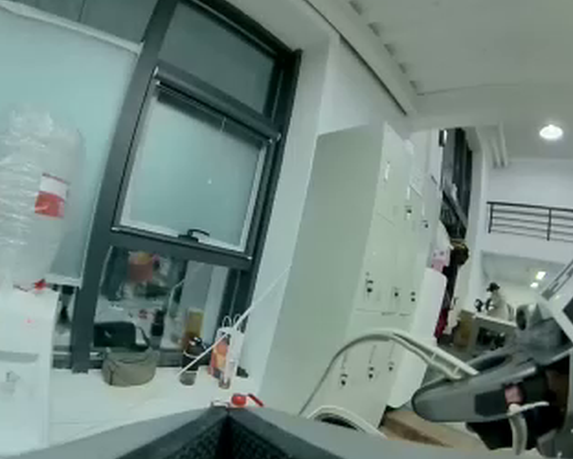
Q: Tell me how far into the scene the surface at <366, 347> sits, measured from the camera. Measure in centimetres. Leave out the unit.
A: 135
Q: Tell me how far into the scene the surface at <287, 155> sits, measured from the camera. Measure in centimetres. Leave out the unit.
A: 178
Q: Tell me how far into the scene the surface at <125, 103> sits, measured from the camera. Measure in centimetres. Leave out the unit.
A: 110
